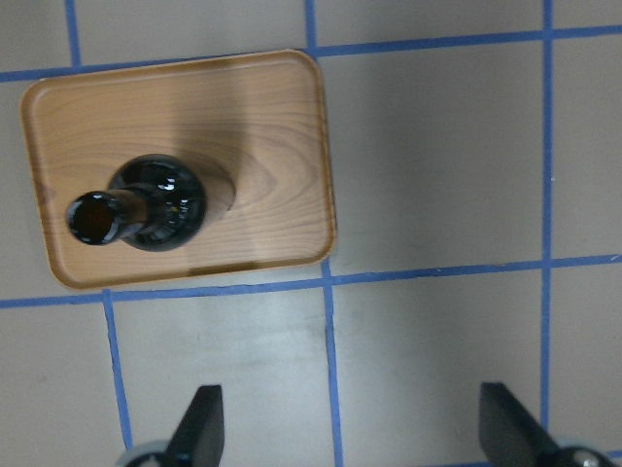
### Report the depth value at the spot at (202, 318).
Its depth is about 19.7 in.

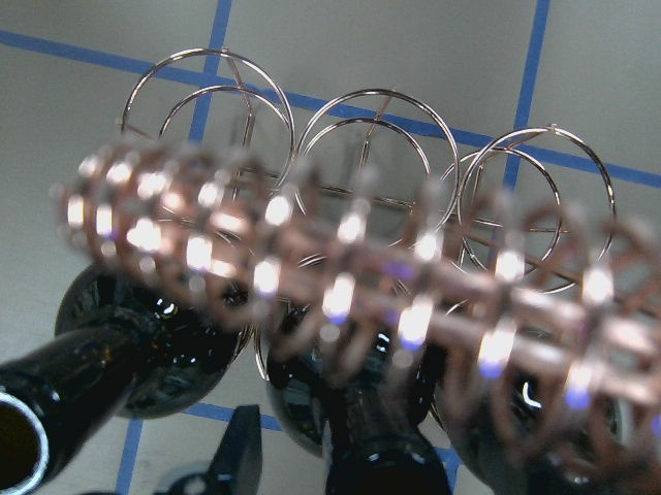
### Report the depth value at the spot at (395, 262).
Its depth is about 5.4 in.

